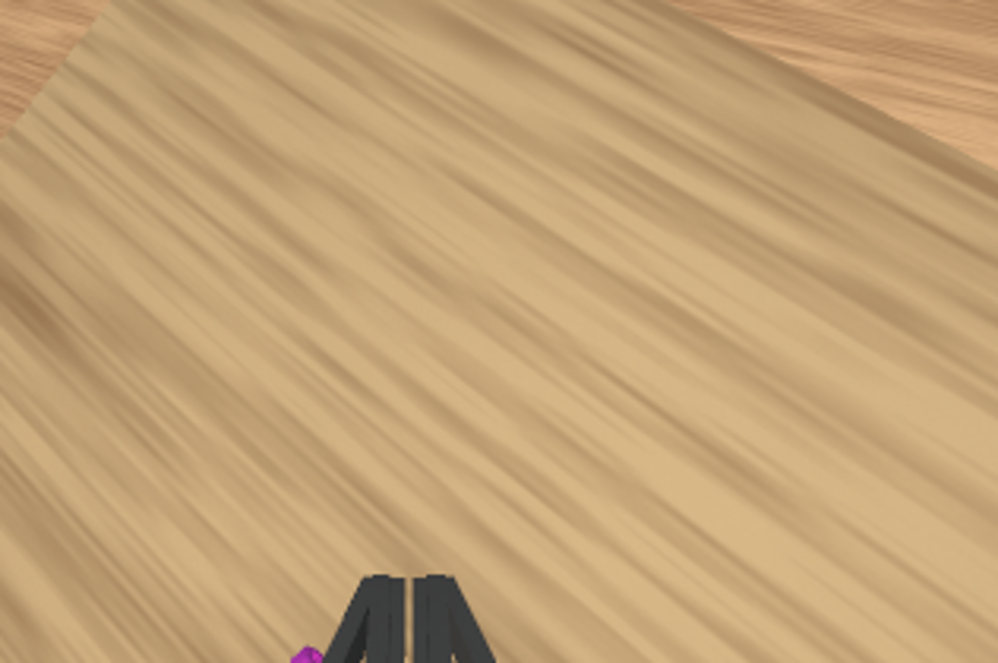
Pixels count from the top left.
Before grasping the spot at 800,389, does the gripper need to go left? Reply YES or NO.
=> NO
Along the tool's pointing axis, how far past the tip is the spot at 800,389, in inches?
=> 0.2 in
